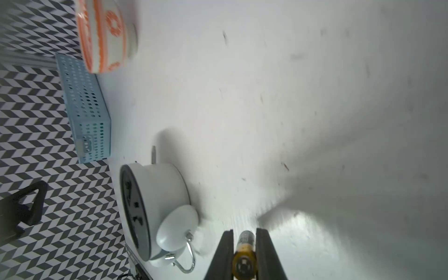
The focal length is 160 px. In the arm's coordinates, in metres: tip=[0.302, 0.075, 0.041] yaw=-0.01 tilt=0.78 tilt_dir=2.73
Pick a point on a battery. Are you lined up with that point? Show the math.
Battery: pixel (245, 250)
Spot straight below the gripper: (248, 231)
Gap right in the picture ≈ 0.014 m
Gap up in the picture ≈ 0.009 m (measured parallel to the ground, though from here the point appears below the landing spot)
Picture right, in the arm's axes = (cos(yaw), sin(yaw)) = (cos(-0.01), sin(-0.01)) = (1.000, -0.010)
Picture up, in the arm's axes = (-sin(yaw), cos(yaw)) = (0.010, 1.000)
Move = gap right * picture right + gap up * picture up = 0.014 * (1.000, -0.010) + 0.009 * (0.010, 1.000) = (0.014, 0.009) m
Goal = tip + move = (0.302, 0.075) + (0.014, 0.009) = (0.316, 0.084) m
Distance to move = sqrt(0.014^2 + 0.009^2) = 0.017 m
Lined up (within 0.02 m)? 0.017 < 0.02, so yes
